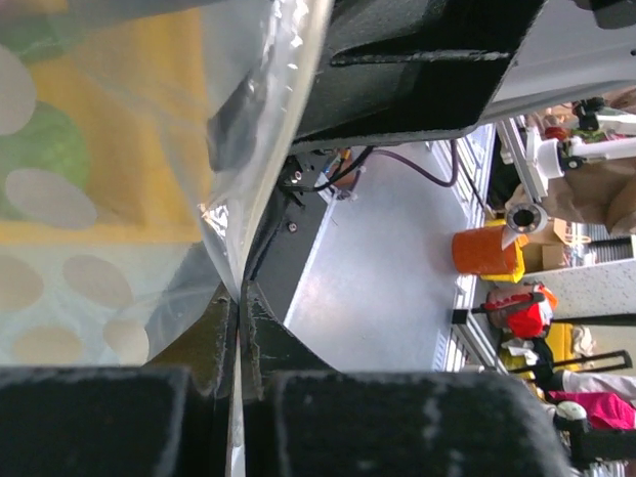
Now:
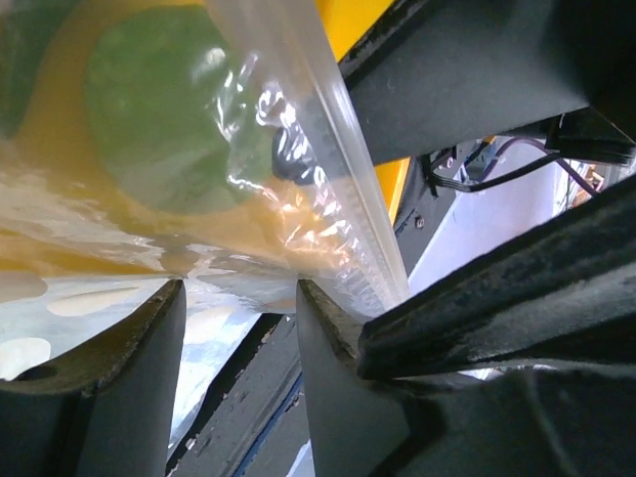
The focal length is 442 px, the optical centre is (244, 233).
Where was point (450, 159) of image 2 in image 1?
[296, 172]
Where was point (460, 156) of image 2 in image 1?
[311, 170]
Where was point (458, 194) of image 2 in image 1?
[331, 203]
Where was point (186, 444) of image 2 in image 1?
hidden
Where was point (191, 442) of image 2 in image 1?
hidden
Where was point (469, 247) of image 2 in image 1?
[368, 246]
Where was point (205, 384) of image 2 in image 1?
hidden
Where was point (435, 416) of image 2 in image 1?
on the gripper
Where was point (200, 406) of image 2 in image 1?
hidden
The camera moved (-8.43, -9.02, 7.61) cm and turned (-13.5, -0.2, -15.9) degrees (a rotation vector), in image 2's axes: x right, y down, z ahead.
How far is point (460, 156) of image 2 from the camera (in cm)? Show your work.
Same point in image 1: (311, 170)
Lens distortion: small
With the camera's turn undone = (311, 170) rotated by (13.5, 0.2, 15.9) degrees = (347, 82)
Parallax in x = 347 − 460 = -113 px
Pixels from centre = 347 − 244 = 103 px
Depth = (focal length × move right − pixels from centre × move ahead) ÷ parallax = (442 × (-8.43) − 103 × 7.61) ÷ (-113) = (-3726.06 − 783.83) ÷ (-113) = -4509.89 ÷ (-113) = 39.9 cm
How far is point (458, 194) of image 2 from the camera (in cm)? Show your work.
Same point in image 1: (331, 203)
Lens distortion: small
With the camera's turn undone = (331, 203) rotated by (13.5, 0.2, 15.9) degrees = (356, 123)
Parallax in x = 356 − 458 = -102 px
Pixels from centre = 356 − 244 = 112 px
Depth = (focal length × move right − pixels from centre × move ahead) ÷ parallax = (442 × (-8.43) − 112 × 7.61) ÷ (-102) = (-3726.06 − 852.32) ÷ (-102) = -4578.38 ÷ (-102) = 44.9 cm
